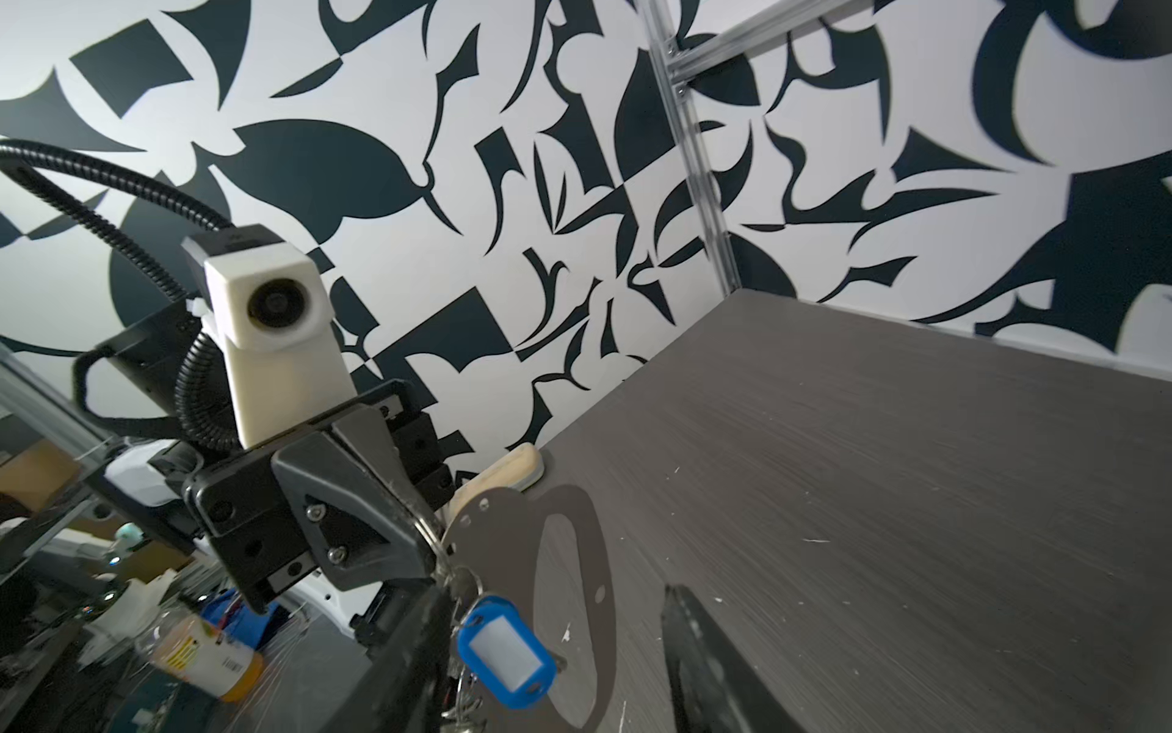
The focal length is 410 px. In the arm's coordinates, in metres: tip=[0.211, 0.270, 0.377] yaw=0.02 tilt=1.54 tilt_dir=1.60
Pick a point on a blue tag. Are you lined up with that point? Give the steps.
Blue tag: pixel (506, 658)
Where the gripper would land if lowered straight down: below the image
Gap right in the image ≈ -0.031 m
Gap up in the image ≈ 0.011 m
Image right, in the arm's axes = (cos(yaw), sin(yaw)) = (cos(0.02), sin(0.02)) = (1.000, 0.020)
Image up, in the arm's axes = (-sin(yaw), cos(yaw)) = (-0.020, 1.000)
Move = gap right × image right + gap up × image up = -0.031 × (1.000, 0.020) + 0.011 × (-0.020, 1.000) = (-0.031, 0.010) m
Goal = tip + move = (0.211, 0.270) + (-0.031, 0.010) = (0.180, 0.280) m
Distance to move = √((-0.031)² + 0.010²) = 0.033 m
Lined up (within 0.02 m)? 0.033 ≥ 0.02, so no
